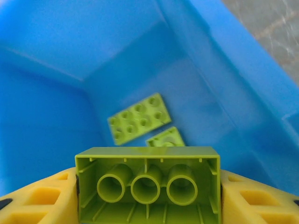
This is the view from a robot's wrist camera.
Input: Quick check: width of the green plates near (138, 123)?
Output: 1.2 inches.
Input: Compute the depth of the green plates near (138, 123) in camera coordinates.
Output: 7.2 inches.
Input: For the log: distance between the green plates near (138, 123) and the olive-green brick near (147, 182)?
Output: 3.9 inches.
Input: What depth does the camera see the olive-green brick near (147, 182) at?
Output: 3.4 inches.
